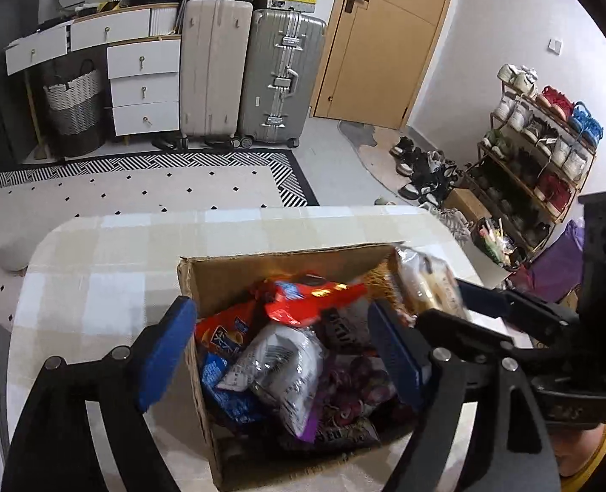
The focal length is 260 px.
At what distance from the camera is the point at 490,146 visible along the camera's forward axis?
1.615 metres

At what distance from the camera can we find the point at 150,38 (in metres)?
0.955

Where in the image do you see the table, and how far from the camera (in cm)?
(111, 270), 26.4 cm

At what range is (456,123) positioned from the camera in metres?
2.244

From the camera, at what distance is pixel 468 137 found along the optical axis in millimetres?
2134

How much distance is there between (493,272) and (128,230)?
1432 millimetres

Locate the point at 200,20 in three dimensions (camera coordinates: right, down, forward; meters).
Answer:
(-0.543, -1.264, 0.968)

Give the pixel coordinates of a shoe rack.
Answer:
(544,142)

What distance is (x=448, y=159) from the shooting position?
2460mm

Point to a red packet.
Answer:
(311,299)

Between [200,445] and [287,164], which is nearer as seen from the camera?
[200,445]

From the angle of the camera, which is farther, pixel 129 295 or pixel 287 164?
pixel 287 164

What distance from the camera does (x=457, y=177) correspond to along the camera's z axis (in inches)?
81.60

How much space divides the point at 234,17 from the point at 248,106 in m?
0.617

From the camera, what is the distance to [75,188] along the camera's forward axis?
1.034m

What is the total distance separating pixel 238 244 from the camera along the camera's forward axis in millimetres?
361

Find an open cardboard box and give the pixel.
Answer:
[221,280]

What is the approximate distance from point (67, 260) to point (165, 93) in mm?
1483

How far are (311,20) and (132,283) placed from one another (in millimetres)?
1696

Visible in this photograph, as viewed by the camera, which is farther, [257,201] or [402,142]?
[402,142]

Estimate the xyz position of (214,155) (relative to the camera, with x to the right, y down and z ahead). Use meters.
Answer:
(-0.544, -0.564, 1.488)
